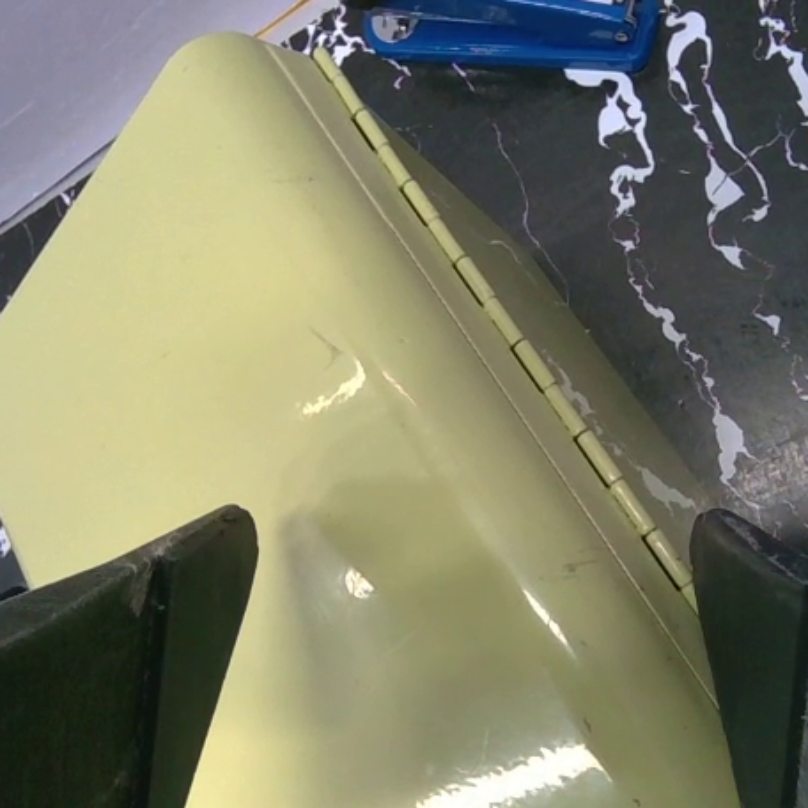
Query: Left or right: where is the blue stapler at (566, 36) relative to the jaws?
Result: right
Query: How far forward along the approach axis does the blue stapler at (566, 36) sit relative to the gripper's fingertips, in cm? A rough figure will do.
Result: 28 centimetres
